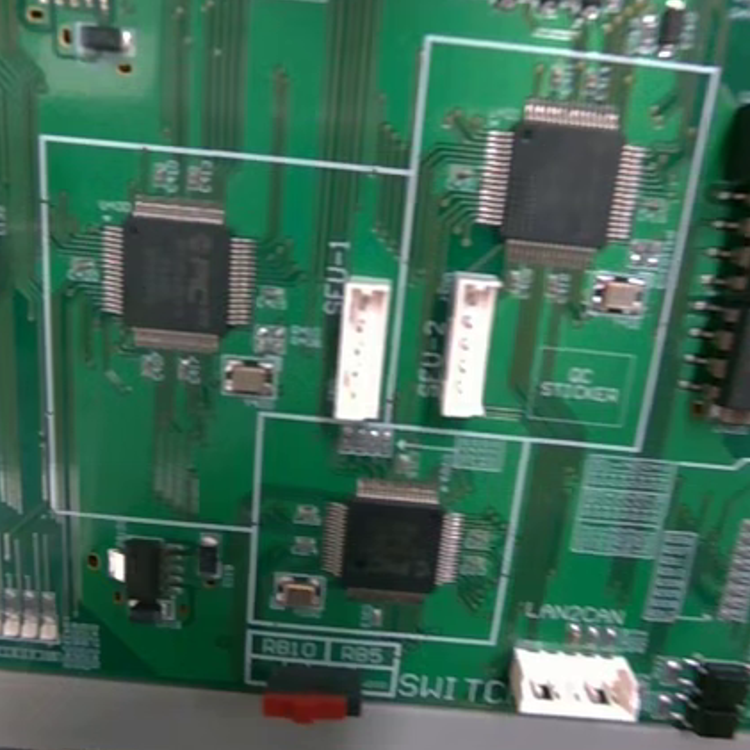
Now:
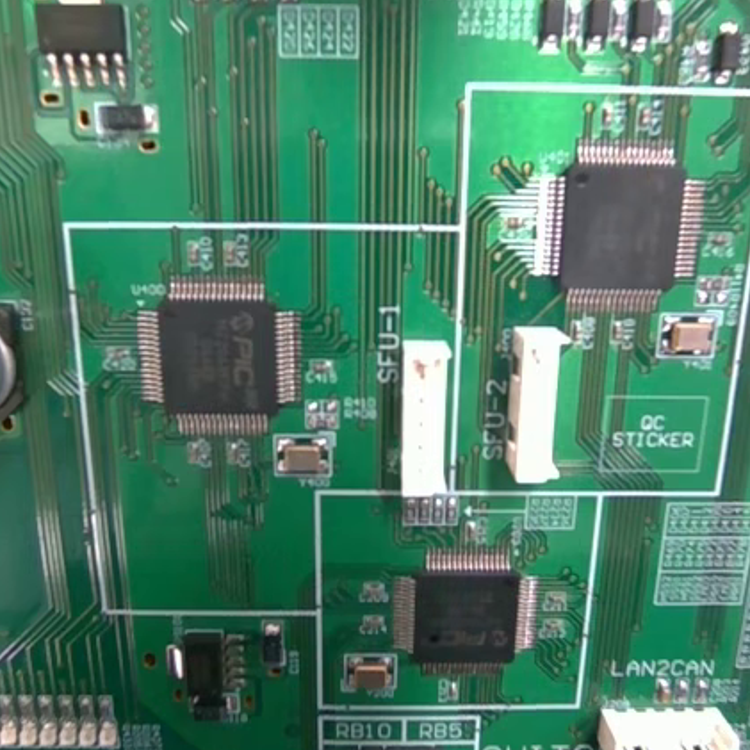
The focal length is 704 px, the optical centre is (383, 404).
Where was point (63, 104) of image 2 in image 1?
[47, 21]
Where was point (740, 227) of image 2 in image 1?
[674, 195]
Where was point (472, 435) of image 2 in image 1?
[410, 372]
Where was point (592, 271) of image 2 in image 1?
[531, 225]
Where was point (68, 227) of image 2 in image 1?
[44, 139]
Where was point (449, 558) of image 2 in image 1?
[380, 488]
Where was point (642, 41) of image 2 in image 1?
[593, 9]
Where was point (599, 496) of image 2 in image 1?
[525, 441]
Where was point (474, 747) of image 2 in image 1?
[393, 673]
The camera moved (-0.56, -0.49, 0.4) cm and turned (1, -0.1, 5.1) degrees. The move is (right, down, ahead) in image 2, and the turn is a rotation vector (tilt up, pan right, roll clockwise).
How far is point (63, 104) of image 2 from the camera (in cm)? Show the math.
Match in image 1: (47, 21)
Lens distortion: small
With the camera's turn undone = (47, 21) rotated by (-1, 0.1, -5.1) degrees = (20, 68)
Disparity in x = 20 − 63 = -43 px
Pixels from centre = 20 − 383 = -363 px
Depth = (focal length × move right − pixels from centre × move ahead) ÷ disparity = (704 × (-0.56) − (-363) × 0.4) ÷ (-43) = (-394.24 − (-145.2)) ÷ (-43) = -249.04 ÷ (-43) = 5.8 cm
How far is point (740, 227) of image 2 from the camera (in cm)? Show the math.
Match in image 1: (674, 195)
Lens distortion: small
With the camera's turn undone = (674, 195) rotated by (-1, 0.1, -5.1) degrees = (655, 183)
Disparity in x = 655 − 740 = -85 px
Pixels from centre = 655 − 383 = 272 px
Depth = (focal length × move right − pixels from centre × move ahead) ÷ disparity = (704 × (-0.56) − 272 × 0.4) ÷ (-85) = (-394.24 − 108.8) ÷ (-85) = -503.04 ÷ (-85) = 5.9 cm
